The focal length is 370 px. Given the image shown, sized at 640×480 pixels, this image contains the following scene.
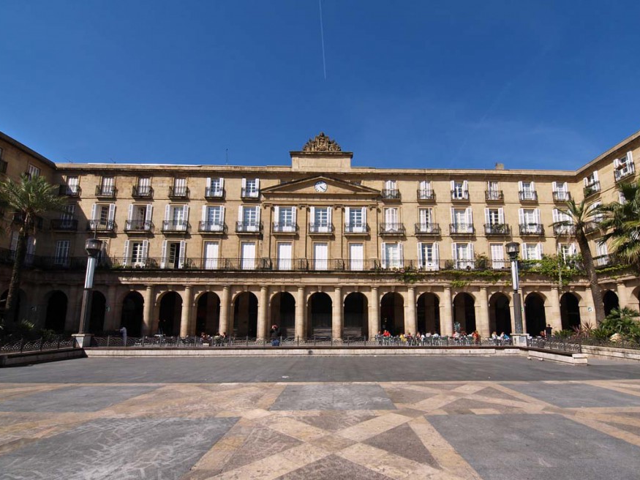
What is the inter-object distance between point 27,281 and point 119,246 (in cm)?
708

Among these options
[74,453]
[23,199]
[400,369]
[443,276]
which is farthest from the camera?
[443,276]

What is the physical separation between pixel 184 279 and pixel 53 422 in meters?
25.0

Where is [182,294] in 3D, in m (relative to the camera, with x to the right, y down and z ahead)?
(-11.47, 4.58, 31.92)

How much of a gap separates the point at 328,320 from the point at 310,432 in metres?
28.2

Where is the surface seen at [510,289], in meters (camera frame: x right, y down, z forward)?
(16.81, 4.34, 31.80)

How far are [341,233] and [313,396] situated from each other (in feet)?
81.0

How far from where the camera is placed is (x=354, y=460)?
5484mm

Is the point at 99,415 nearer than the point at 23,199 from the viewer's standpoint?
Yes

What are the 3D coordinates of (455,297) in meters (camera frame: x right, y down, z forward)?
(12.81, 5.42, 34.43)

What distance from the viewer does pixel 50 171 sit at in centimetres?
3552

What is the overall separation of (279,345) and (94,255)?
515 inches

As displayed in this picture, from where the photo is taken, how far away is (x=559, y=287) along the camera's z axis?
3141 centimetres

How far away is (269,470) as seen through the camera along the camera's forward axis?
5.18 meters

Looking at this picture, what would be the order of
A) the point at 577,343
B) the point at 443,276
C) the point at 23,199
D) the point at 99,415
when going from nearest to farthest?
1. the point at 99,415
2. the point at 577,343
3. the point at 23,199
4. the point at 443,276

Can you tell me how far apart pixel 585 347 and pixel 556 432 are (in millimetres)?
18204

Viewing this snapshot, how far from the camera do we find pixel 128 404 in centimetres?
920

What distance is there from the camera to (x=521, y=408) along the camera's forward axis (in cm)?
829

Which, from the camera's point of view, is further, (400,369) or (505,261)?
(505,261)

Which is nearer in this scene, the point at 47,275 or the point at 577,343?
the point at 577,343

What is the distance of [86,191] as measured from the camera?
3563 centimetres

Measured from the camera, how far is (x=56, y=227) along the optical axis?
34416 millimetres

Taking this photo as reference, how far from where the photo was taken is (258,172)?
1401 inches
